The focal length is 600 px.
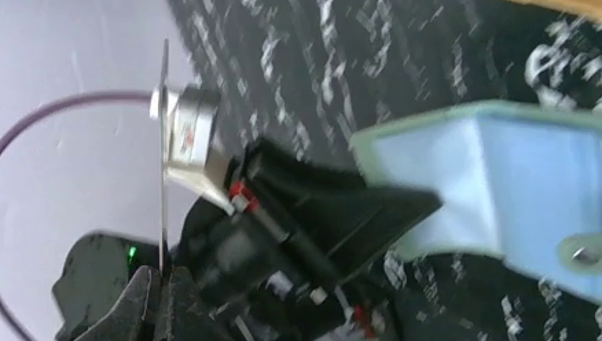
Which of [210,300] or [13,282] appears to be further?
[13,282]

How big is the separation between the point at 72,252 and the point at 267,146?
0.474ft

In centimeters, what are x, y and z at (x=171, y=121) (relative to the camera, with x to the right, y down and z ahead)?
(-7.9, -3.0, 35.5)

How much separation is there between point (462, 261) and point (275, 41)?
25.3 cm

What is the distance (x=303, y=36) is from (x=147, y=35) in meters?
0.40

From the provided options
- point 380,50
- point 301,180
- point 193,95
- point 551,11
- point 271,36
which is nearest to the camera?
point 551,11

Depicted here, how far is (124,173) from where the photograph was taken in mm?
840

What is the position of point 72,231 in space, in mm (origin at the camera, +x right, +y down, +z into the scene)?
(-329, 87, 816)

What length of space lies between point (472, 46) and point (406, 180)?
88 millimetres

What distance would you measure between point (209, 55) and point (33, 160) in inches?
11.32

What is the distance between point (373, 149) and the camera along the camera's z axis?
0.38 m

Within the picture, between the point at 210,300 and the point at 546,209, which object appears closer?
the point at 546,209

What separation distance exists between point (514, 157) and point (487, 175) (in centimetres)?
2.3

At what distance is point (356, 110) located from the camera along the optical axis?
480 mm

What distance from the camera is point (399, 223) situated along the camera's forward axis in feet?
1.26

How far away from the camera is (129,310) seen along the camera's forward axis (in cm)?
10.3

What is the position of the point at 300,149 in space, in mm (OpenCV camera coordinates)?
(-3, -21, 611)

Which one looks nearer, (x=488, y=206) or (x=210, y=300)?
(x=488, y=206)

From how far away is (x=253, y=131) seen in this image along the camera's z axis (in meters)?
0.71

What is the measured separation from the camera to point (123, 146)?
832mm

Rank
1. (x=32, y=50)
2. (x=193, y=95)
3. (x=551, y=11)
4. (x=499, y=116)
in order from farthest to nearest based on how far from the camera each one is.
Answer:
(x=32, y=50) → (x=193, y=95) → (x=499, y=116) → (x=551, y=11)

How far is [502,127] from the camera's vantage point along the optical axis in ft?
1.08

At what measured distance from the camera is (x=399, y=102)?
0.43 m
